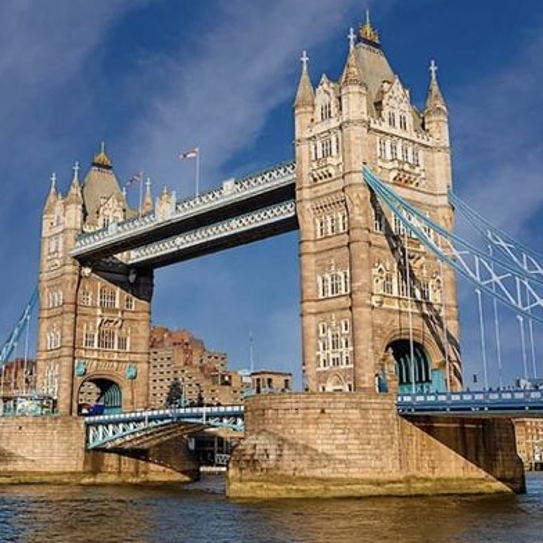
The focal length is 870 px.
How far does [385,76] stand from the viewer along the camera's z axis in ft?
195

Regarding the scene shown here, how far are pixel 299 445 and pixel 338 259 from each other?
1347 cm

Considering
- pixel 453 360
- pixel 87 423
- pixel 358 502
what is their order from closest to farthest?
pixel 358 502 → pixel 453 360 → pixel 87 423

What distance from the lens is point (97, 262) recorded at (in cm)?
7909

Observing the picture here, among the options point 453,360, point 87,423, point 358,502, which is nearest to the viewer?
point 358,502

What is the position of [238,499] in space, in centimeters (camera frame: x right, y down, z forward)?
(-170, 1194, 4553)

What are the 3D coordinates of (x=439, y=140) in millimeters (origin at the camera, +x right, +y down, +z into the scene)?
(11131, -8668, 58880)

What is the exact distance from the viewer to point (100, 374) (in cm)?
7755

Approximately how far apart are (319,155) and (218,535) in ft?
101

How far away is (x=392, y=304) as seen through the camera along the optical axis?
53.7 m

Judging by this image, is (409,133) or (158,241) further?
(158,241)

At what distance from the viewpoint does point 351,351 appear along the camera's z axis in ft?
171

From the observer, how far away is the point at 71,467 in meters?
68.6

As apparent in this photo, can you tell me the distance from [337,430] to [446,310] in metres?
14.7

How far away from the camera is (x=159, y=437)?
68643 millimetres

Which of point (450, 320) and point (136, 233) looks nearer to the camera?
point (450, 320)

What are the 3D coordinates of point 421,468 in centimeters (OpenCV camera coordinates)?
(815, 1072, 4772)

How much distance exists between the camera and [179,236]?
7205 centimetres

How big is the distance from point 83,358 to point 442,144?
36.8 metres

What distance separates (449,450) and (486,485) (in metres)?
4.10

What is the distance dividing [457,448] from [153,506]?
57.7 feet

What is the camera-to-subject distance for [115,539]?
2996 centimetres

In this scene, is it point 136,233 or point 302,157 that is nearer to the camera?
point 302,157
